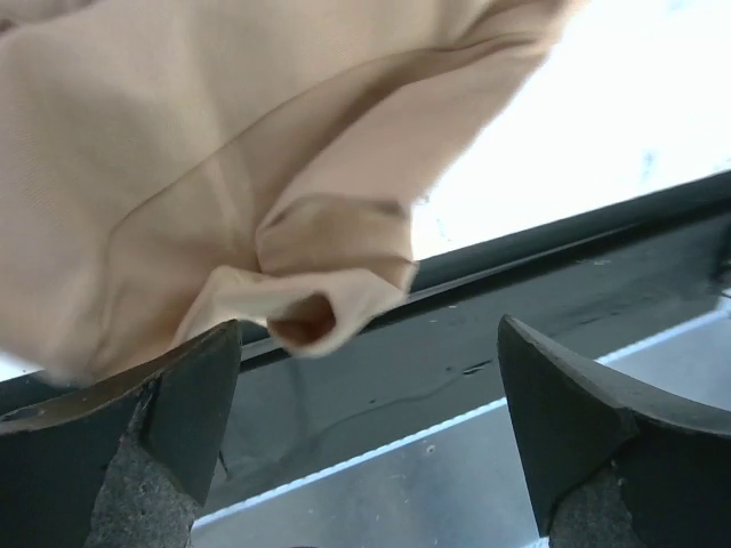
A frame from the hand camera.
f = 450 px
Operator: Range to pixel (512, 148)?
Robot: About 0.234 meters from the camera.
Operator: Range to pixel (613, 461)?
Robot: About 0.078 meters from the camera.
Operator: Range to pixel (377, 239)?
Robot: About 0.187 meters from the camera.
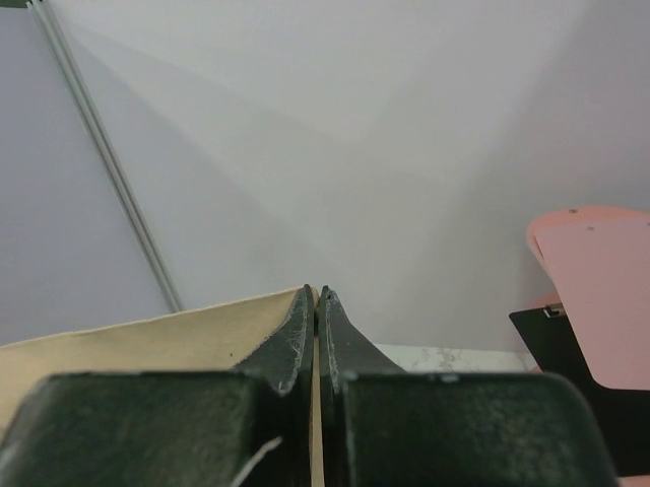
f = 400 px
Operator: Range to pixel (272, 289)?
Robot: About 1.051 meters from the camera.
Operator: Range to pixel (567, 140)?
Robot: About 0.648 meters from the camera.
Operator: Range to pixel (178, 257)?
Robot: About 1.116 meters from the camera.
